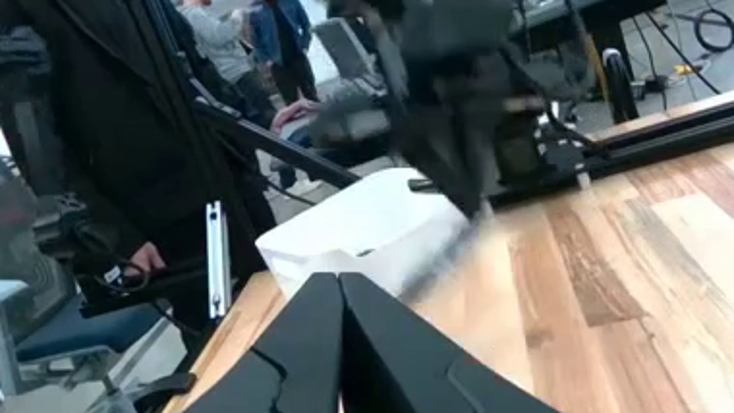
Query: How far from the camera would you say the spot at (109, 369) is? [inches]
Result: 74.1
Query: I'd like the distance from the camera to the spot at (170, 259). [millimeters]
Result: 923
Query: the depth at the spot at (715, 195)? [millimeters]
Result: 610
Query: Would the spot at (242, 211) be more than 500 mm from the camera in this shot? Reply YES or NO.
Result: YES
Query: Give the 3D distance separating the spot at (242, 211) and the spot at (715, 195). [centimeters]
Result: 51.0
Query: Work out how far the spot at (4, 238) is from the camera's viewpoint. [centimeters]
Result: 194.5
